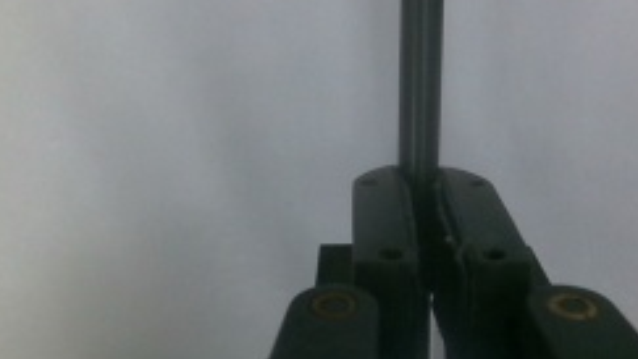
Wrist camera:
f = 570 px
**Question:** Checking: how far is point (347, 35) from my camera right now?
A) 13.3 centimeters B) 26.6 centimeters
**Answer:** A

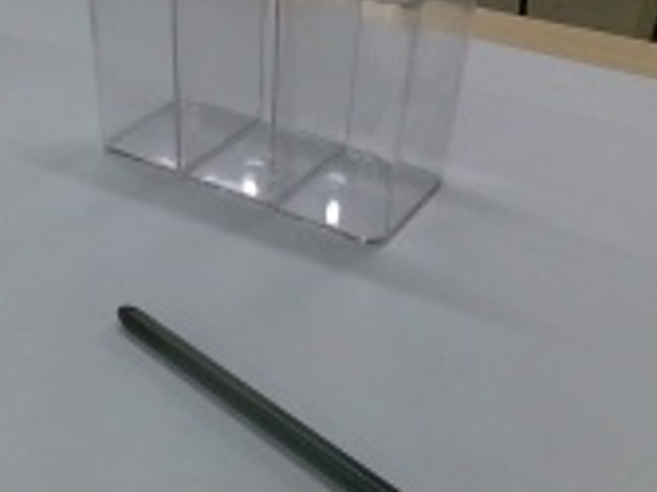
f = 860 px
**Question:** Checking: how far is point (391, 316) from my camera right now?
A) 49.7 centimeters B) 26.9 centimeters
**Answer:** B

